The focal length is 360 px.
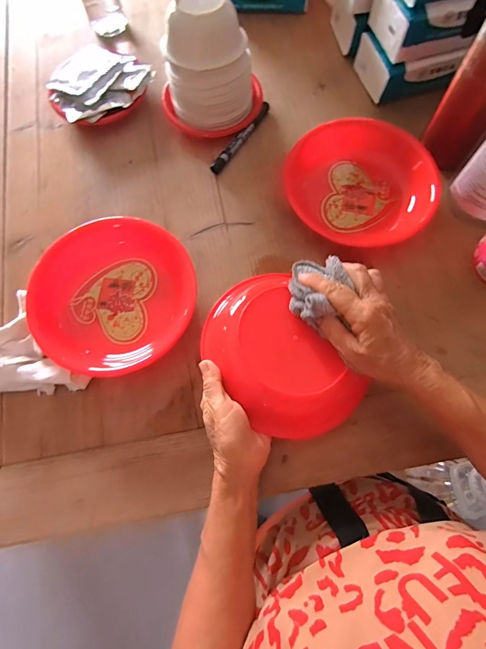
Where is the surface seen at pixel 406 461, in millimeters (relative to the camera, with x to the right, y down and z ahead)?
(174, 146, 382)

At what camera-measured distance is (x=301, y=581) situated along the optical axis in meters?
0.293

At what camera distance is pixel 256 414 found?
36.0 centimetres

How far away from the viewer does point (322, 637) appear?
0.764 feet

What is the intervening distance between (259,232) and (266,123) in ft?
0.589

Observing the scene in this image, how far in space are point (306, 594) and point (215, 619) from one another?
78mm

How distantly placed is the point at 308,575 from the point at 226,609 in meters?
0.073

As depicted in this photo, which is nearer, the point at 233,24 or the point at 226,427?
the point at 226,427

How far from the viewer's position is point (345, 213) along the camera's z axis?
0.472 m

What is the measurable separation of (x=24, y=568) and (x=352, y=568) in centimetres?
127.5

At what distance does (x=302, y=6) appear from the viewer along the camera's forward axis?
0.576 meters

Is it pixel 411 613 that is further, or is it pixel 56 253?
pixel 56 253

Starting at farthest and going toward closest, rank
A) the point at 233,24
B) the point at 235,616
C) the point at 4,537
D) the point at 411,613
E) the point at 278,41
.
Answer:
the point at 278,41 > the point at 233,24 > the point at 4,537 > the point at 235,616 > the point at 411,613

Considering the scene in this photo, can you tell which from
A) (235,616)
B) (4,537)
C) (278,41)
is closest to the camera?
(235,616)

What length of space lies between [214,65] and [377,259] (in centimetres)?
31.8

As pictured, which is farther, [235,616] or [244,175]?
[244,175]

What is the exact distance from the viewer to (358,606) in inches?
9.93

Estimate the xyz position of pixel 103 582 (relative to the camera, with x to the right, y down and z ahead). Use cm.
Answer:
(-43.5, 80.4, 111.9)

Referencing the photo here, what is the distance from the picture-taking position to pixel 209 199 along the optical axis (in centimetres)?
48.8

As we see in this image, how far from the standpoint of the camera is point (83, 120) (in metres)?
0.510

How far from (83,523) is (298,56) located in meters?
0.708

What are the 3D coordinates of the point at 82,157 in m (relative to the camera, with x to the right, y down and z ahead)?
(-0.229, -0.238, 0.512)

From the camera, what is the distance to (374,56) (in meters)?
0.495
